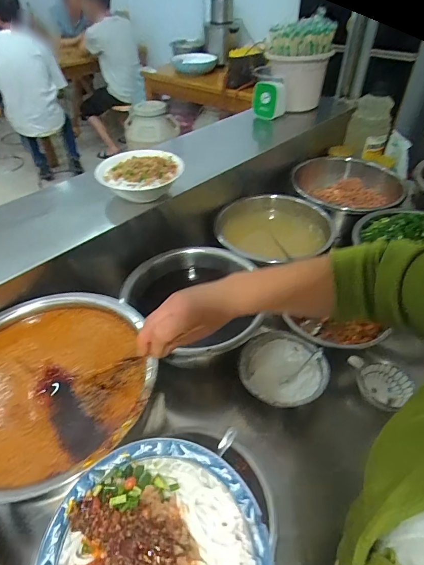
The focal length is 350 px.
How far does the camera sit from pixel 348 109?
105.9 cm

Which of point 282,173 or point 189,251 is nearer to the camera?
point 189,251

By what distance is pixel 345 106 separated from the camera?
3.567 feet

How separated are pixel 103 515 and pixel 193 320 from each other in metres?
0.20

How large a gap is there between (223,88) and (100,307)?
1.77m

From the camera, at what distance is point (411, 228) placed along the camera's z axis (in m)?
0.76

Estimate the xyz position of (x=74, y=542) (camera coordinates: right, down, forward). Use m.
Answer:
(-0.115, 0.217, 0.291)

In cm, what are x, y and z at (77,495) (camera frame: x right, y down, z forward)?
(-11.5, 18.2, 29.9)

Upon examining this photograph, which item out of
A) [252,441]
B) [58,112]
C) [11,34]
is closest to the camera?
[252,441]

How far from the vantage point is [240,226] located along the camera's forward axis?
89.0 centimetres

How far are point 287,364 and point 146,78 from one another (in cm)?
212.3

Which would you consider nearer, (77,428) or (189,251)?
(77,428)

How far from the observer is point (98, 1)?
70.75 inches

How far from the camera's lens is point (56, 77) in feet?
7.38

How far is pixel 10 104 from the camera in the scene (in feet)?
7.20

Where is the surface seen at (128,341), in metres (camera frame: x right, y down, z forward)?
(-0.129, 0.092, 0.545)

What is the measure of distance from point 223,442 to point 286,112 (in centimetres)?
94.0

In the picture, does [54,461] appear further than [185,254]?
No

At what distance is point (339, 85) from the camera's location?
1109mm

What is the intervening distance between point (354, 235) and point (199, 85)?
1652mm

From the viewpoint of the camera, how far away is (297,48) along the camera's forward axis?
90.7 cm

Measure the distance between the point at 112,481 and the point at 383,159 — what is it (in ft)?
3.61

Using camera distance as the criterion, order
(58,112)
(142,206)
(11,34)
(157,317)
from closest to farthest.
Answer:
(157,317)
(142,206)
(11,34)
(58,112)
